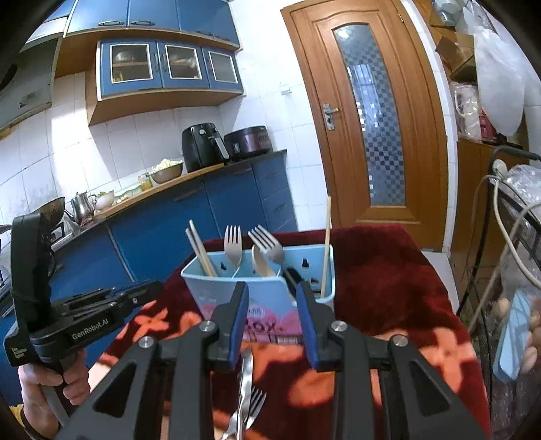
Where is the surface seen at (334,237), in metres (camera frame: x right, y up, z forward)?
(0.150, -0.006, 0.474)

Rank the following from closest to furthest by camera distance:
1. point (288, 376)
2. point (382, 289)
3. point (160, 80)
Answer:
point (288, 376), point (382, 289), point (160, 80)

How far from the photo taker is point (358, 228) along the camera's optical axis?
480mm

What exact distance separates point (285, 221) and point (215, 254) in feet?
4.100

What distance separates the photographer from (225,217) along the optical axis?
1010mm

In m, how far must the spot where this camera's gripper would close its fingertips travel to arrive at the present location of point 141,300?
0.129

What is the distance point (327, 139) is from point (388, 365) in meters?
1.403

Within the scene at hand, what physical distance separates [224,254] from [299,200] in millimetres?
1352

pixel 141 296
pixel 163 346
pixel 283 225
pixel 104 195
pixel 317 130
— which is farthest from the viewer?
pixel 283 225

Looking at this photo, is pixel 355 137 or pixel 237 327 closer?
pixel 237 327

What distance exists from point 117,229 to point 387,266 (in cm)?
76.8

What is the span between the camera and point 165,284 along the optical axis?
0.444 metres

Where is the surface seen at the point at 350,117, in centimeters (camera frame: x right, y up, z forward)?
(50.4, 74.3, 109.1)

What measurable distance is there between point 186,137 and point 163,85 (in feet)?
1.206

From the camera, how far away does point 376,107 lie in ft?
3.206

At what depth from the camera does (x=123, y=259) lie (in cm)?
58.7

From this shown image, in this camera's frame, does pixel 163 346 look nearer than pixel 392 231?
Yes

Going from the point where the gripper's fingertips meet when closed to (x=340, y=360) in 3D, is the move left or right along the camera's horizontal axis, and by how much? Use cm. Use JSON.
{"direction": "right", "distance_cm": 2.5}

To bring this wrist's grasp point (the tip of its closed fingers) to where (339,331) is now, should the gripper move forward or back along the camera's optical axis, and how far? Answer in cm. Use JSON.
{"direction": "back", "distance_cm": 5.5}

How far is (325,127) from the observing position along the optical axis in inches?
47.32

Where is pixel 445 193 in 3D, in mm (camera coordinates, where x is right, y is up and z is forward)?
(1112, 264, 951)

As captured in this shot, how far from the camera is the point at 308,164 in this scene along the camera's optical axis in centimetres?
139.9

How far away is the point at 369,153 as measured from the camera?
114.8 cm

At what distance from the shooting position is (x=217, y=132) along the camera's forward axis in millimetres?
1118

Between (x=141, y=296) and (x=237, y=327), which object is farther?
(x=141, y=296)

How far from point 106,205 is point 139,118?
0.686 meters

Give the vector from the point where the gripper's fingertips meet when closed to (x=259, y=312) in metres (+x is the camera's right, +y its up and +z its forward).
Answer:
(-0.015, -0.054, 0.101)
